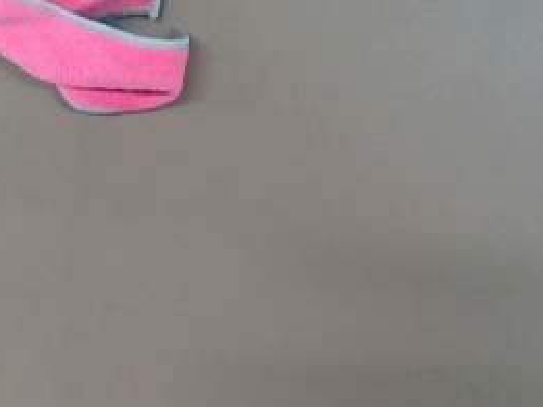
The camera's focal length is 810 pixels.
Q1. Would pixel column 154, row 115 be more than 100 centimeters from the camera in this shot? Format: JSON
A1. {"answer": false}

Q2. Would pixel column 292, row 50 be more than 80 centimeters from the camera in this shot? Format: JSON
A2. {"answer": false}

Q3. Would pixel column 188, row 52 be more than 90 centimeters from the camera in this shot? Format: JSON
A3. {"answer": false}

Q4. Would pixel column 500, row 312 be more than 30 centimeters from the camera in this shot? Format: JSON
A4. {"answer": true}

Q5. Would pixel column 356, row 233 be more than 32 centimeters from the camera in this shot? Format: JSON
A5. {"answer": true}

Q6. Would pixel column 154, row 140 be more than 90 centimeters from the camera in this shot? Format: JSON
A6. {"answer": false}

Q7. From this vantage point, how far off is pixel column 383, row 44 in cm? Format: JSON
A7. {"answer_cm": 56.8}

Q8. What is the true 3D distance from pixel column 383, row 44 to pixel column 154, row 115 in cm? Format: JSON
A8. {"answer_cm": 16.3}

